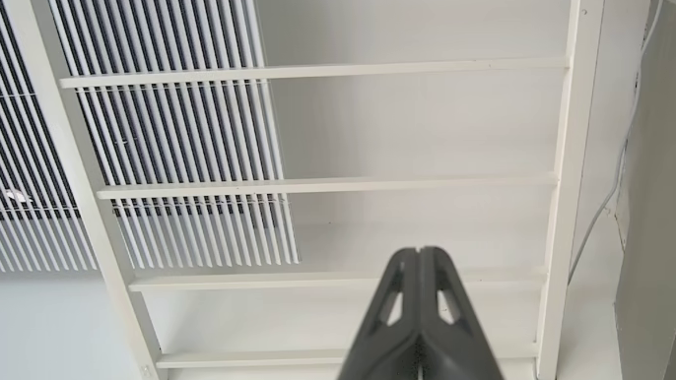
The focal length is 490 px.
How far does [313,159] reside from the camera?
1100mm

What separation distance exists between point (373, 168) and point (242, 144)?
1.054 feet

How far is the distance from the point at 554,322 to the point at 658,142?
1.270 ft

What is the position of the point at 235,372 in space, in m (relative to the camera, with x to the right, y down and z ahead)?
(-0.221, 0.398, 1.064)

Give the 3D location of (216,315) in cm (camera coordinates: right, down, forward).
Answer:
(-26.7, 28.1, 110.6)

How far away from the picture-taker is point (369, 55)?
0.992 m

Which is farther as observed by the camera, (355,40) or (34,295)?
(34,295)

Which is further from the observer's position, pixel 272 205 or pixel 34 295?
pixel 34 295

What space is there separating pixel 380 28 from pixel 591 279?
0.706 m

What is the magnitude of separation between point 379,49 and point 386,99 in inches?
4.00

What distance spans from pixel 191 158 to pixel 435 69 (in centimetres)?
45.9

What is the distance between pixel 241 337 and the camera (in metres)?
1.076

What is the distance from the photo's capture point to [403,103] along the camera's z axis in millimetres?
1021

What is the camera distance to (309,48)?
1.006 m

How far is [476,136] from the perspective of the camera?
3.355 ft

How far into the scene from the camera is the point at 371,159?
108.1 centimetres

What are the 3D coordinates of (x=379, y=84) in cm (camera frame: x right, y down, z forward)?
(9.0, -22.0, 101.1)

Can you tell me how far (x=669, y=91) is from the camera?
28.92 inches

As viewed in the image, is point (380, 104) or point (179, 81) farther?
point (380, 104)

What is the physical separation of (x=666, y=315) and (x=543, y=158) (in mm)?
409

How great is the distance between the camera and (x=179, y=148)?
0.906 m
